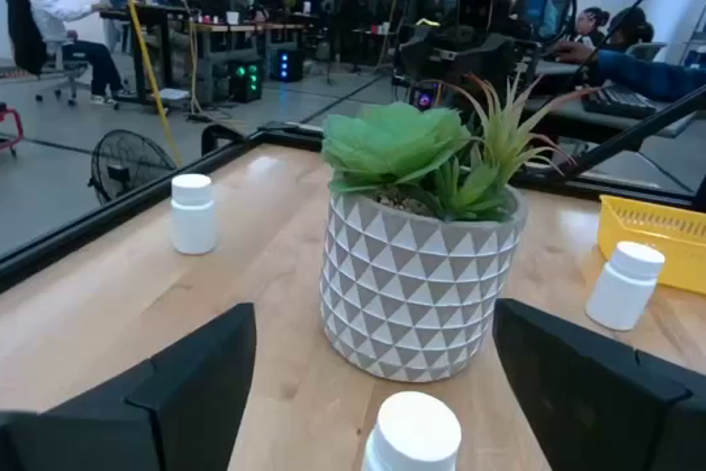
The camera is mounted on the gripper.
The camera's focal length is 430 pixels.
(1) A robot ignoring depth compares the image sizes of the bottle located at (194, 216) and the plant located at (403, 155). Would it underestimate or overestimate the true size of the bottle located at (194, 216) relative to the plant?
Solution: underestimate
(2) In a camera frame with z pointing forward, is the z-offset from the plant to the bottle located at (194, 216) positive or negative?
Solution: positive
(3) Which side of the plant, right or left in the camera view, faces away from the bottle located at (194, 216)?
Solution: right
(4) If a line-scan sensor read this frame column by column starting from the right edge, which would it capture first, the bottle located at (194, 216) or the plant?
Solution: the plant
